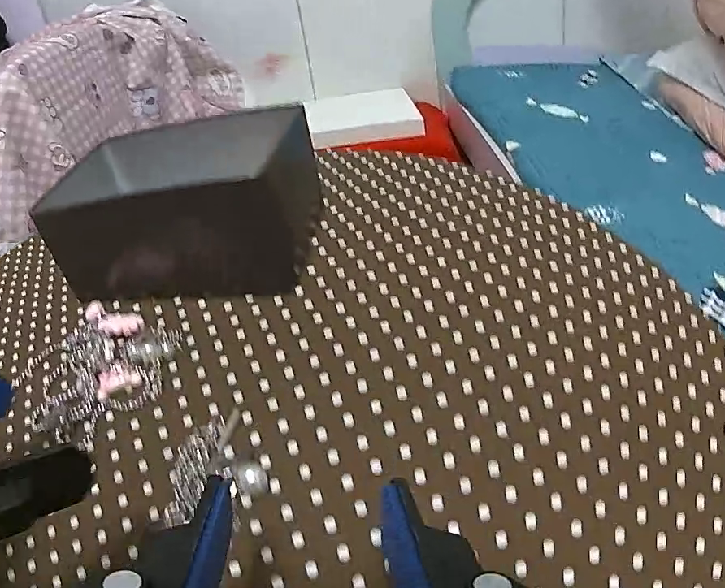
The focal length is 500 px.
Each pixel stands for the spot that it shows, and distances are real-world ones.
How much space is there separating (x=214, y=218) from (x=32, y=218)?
0.110 m

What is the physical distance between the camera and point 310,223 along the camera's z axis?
0.282 meters

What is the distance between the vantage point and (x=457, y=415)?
185 millimetres

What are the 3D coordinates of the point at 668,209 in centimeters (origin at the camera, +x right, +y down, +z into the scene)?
(55.3, -17.0, 77.9)

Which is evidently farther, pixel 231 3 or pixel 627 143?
pixel 231 3

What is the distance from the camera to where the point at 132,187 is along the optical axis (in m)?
0.222

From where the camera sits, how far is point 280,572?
14.3 centimetres

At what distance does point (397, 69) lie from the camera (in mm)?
1420

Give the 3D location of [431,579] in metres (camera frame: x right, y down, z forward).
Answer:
(0.013, 0.049, 0.077)

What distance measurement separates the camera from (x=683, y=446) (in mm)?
160

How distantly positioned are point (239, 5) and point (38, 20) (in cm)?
59.6

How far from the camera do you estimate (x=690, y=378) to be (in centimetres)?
18.2

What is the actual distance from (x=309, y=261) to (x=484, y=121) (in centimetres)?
101.4

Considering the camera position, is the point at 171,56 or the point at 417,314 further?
the point at 171,56

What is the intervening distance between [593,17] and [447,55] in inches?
20.27

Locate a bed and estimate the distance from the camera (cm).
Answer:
[712,227], 73.3 cm

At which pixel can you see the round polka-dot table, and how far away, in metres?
(468, 406), 0.187 metres

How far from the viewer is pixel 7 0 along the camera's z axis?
3.299 ft

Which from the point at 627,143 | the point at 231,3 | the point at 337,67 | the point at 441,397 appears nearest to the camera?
the point at 441,397
